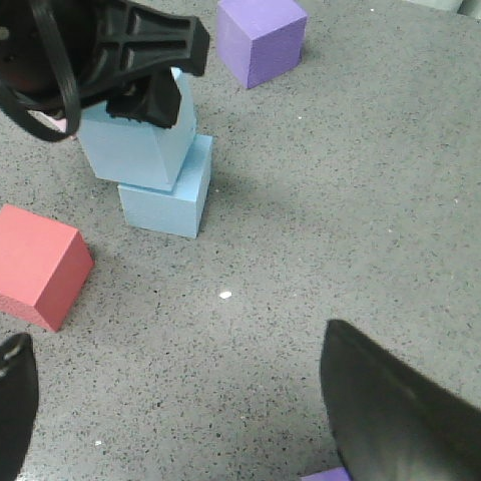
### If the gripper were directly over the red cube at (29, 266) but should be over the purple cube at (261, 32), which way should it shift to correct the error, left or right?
Right.

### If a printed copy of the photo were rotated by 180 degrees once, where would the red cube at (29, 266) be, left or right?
Right.

